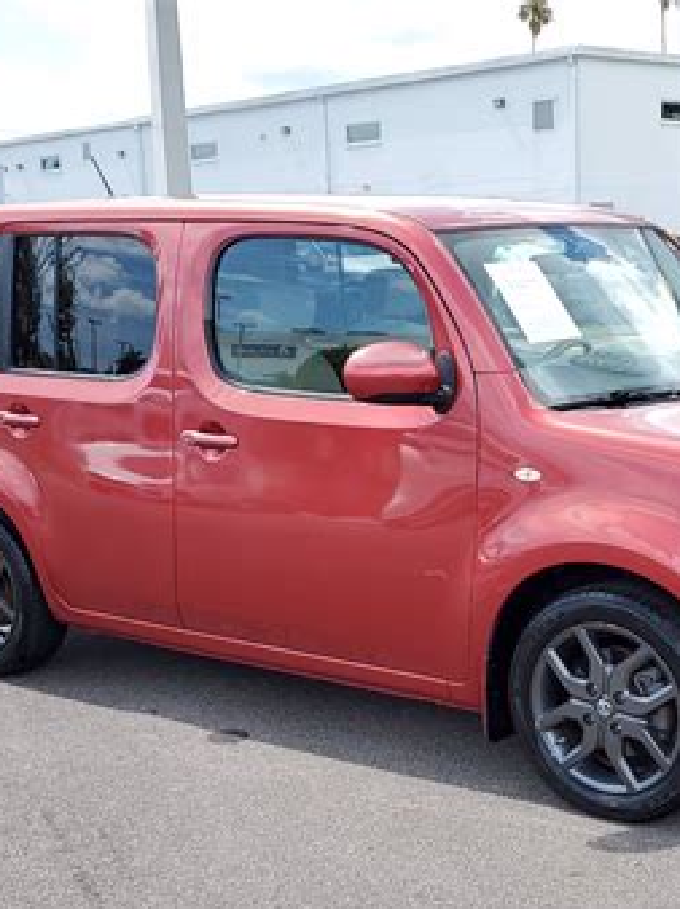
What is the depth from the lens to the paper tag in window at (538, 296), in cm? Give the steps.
Edge pixels: (508, 259), (558, 342)
Actual size across the line of sight: about 30.2 cm
Apparent size = sqrt((558 - 508)^2 + (342 - 259)^2) = 97 px
Focal length: about 1420 px
Depth = focal length * actual size / apparent size = 1420 * 30.2 / 97 = 442.1 cm
